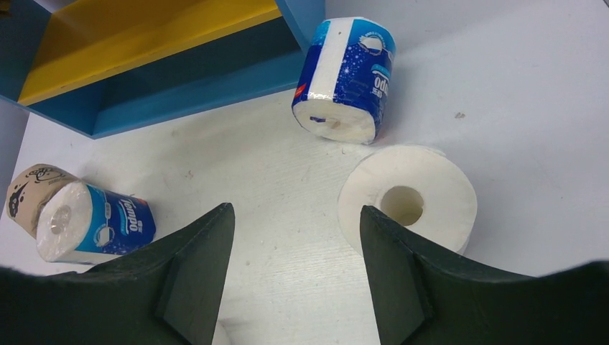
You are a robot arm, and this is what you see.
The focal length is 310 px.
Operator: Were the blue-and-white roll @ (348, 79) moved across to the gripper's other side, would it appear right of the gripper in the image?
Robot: No
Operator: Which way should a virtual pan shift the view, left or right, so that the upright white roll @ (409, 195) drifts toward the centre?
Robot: Right
